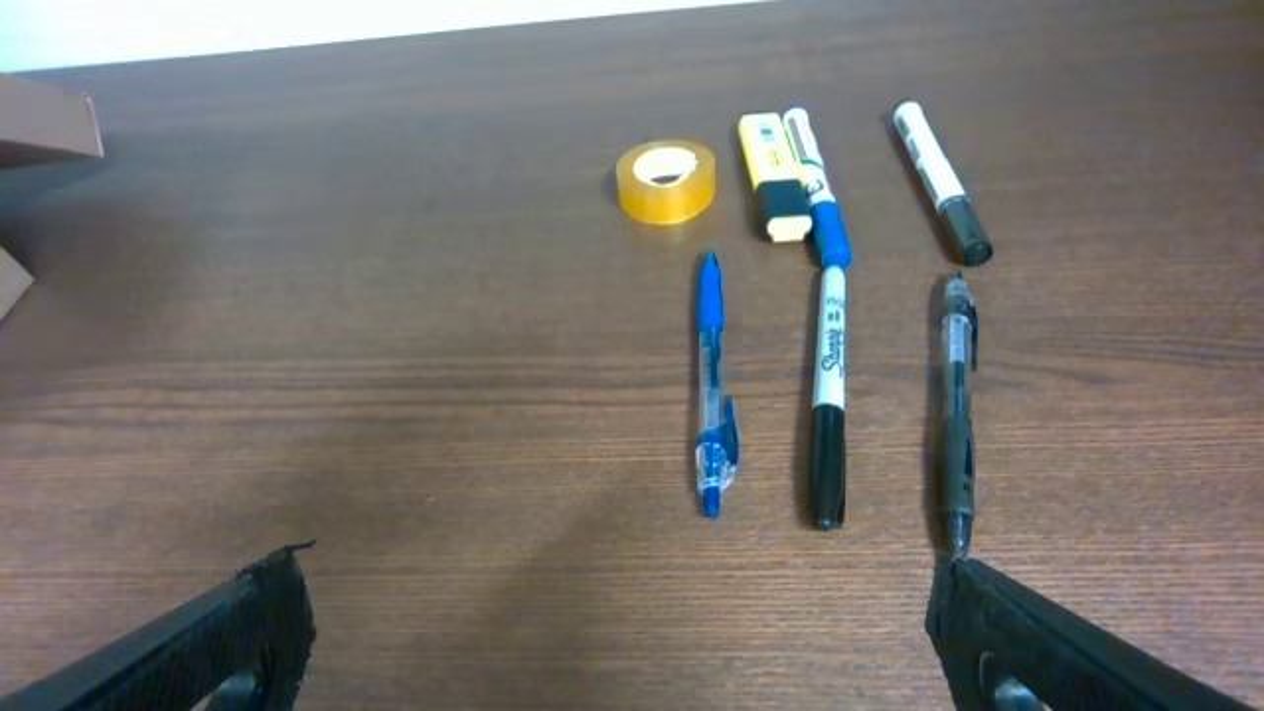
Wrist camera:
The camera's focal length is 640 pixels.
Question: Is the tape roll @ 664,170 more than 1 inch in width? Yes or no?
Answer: yes

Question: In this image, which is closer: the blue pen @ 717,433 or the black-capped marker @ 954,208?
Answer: the blue pen

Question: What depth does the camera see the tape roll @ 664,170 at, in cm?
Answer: 35.4 centimetres

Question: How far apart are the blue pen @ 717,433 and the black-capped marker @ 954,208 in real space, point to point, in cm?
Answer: 18.0 centimetres

